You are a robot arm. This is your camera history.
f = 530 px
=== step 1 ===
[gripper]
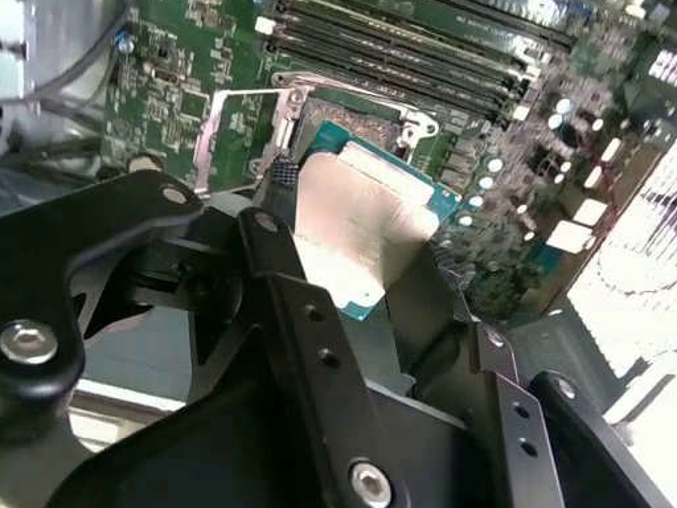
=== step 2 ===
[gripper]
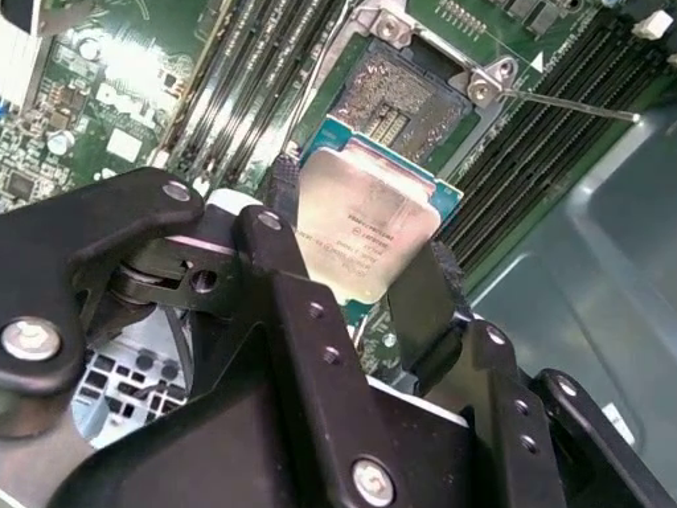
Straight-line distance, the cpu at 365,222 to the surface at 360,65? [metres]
0.094
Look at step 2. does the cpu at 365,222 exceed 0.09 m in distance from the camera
yes
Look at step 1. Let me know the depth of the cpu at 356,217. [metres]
0.149
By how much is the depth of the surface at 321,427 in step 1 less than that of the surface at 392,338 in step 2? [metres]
0.233
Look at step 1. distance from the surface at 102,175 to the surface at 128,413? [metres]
0.160
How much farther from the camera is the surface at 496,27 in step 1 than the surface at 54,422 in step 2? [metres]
0.228
